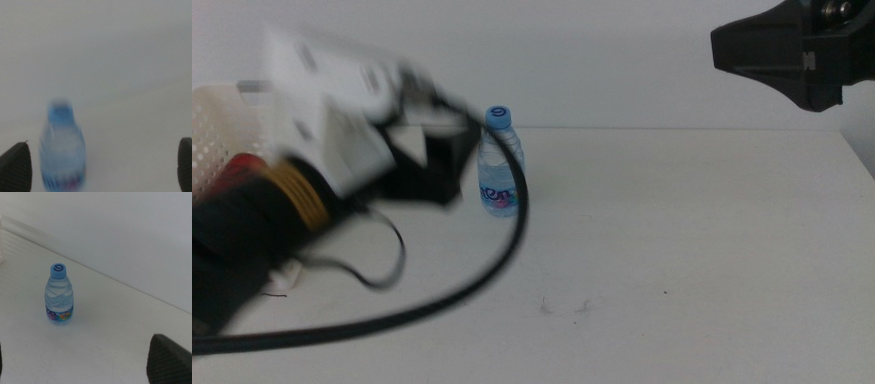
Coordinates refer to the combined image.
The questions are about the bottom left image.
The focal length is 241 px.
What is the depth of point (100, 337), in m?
0.57
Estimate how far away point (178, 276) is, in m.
0.57
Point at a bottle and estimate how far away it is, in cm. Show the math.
Position in the image: (59, 294)
Edge pixels: (44, 293), (73, 293)
Size in pixels = 73 − 44 = 29 px
True size ≈ 6.2 cm
Depth = focal length × true size / size in pixels = 241 × 6.2 / 29 = 51.5 cm
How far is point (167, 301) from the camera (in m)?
0.64
